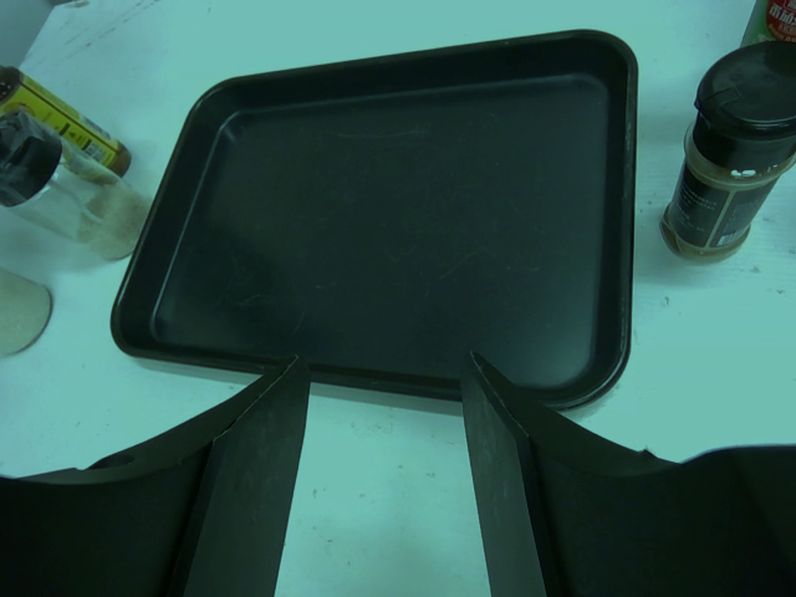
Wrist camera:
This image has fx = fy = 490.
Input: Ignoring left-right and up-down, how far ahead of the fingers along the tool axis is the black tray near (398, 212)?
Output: 177 mm
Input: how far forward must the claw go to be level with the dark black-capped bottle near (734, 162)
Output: 77 mm
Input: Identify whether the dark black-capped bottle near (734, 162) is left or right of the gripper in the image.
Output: Right
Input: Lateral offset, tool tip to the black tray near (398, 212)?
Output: Right by 5 mm
